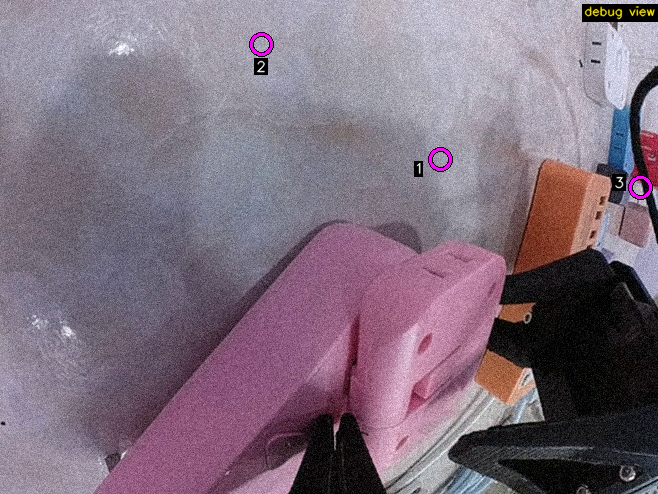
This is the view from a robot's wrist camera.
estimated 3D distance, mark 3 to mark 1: 0.442 meters
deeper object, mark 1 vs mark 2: mark 1
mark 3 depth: 0.360 meters
